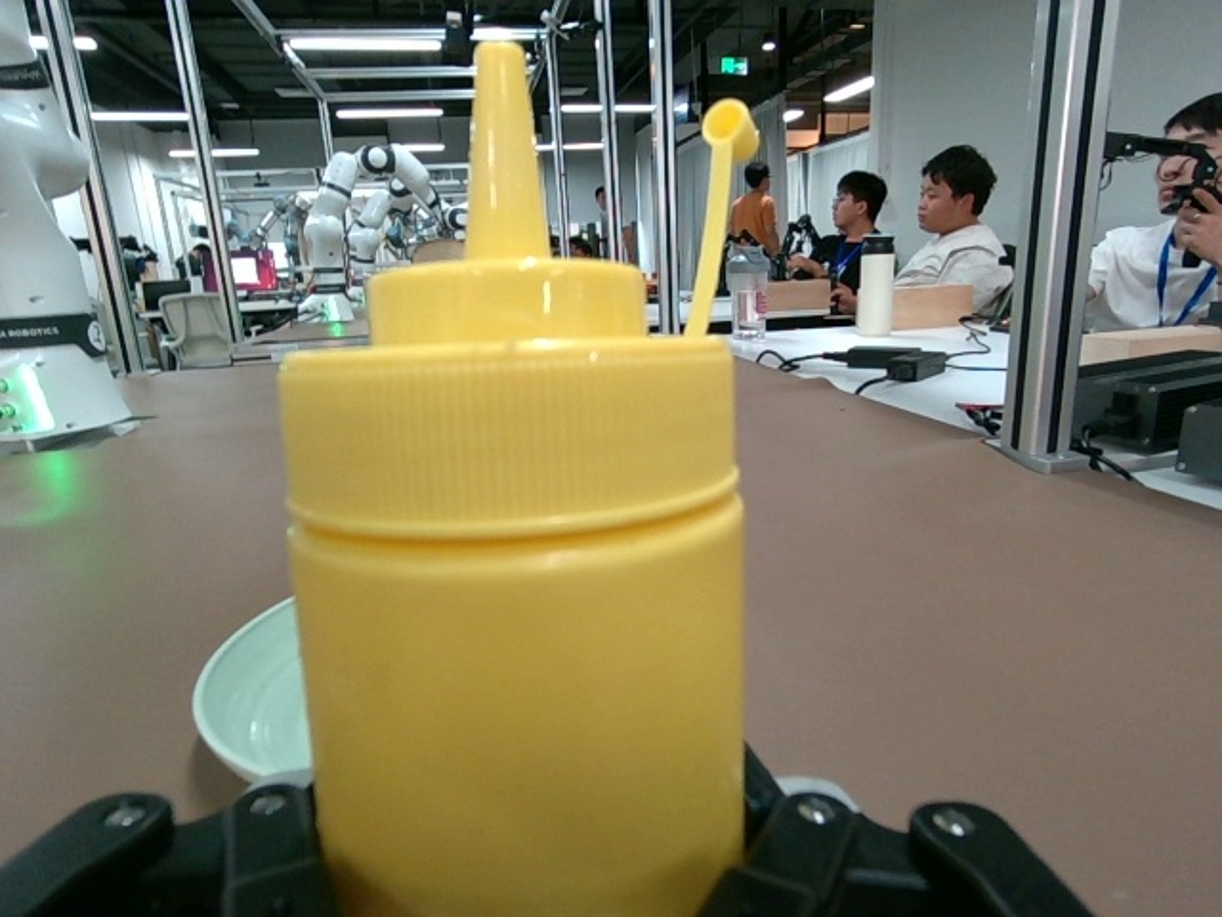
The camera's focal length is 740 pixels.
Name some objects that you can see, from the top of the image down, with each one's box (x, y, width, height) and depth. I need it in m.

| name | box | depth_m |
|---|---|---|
| white tumbler | [855, 233, 40, 103] | 1.627 |
| cardboard box | [892, 285, 82, 46] | 1.719 |
| black power adapter | [821, 346, 99, 23] | 1.174 |
| black power adapter | [886, 350, 63, 32] | 1.053 |

